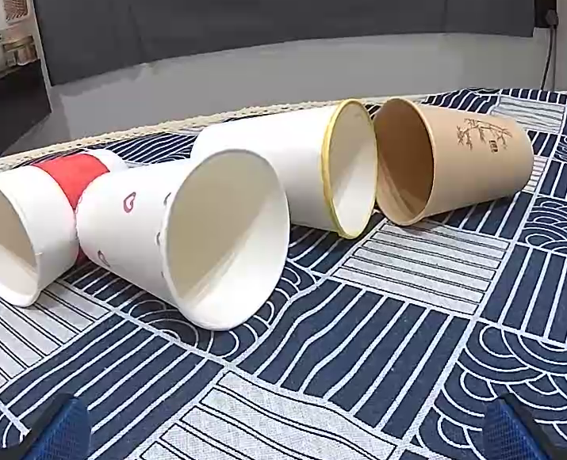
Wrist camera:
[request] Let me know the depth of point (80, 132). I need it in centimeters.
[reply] Somewhere near 107.7 cm.
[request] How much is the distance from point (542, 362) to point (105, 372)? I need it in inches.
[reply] My estimate is 7.0 in.
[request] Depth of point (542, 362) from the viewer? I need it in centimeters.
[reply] Maybe 16.8 cm.
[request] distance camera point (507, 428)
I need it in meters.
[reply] Looks like 0.095 m.
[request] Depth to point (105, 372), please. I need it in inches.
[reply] 7.3 in or so.
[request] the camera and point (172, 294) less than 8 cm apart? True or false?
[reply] False.
